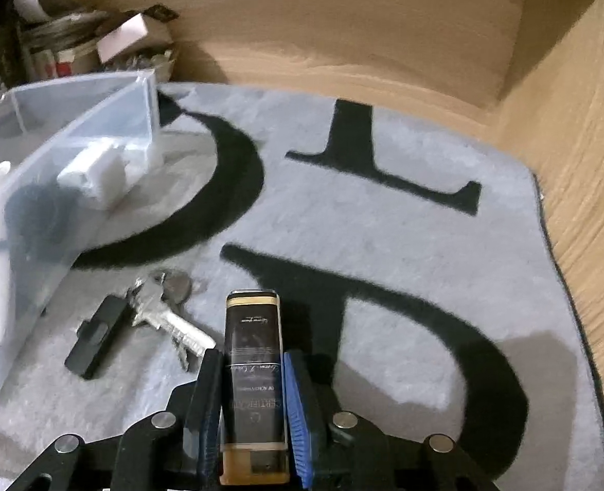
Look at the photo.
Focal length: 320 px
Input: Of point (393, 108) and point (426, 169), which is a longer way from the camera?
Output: point (393, 108)
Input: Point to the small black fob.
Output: (99, 336)
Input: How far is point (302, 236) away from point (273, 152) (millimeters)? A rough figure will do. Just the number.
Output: 96
